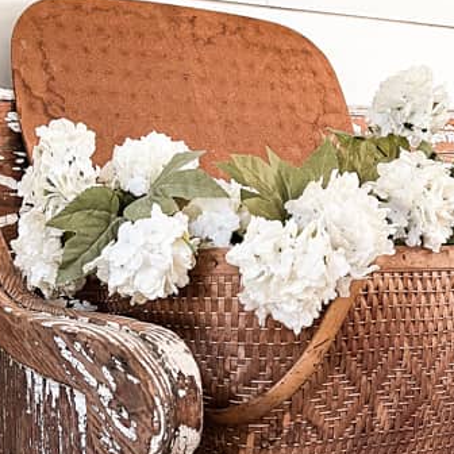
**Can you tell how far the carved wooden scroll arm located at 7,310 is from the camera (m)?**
roughly 1.342 metres

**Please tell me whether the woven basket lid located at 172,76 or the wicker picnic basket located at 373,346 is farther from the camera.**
the woven basket lid

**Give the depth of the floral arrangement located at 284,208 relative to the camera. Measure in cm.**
roughly 129.6 centimetres

